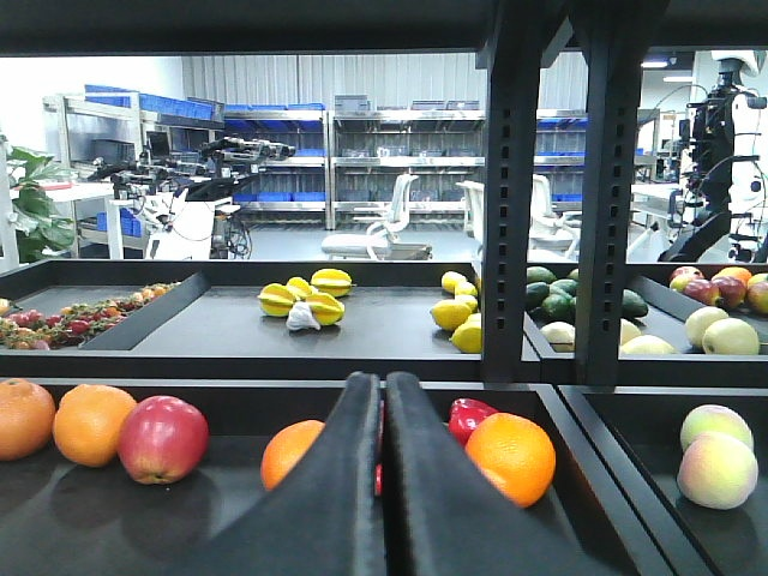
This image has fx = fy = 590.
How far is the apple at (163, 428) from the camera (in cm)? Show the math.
Actual size ≈ 9.2 cm
Opposite edges: (163, 396), (163, 483)
Size in the image = 483 - 396 = 87 px
Depth = focal length × actual size / size in the image = 590 × 9.2 / 87 = 62.4 cm
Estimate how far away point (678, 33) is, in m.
0.98
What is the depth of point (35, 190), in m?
2.20
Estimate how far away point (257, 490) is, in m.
0.66
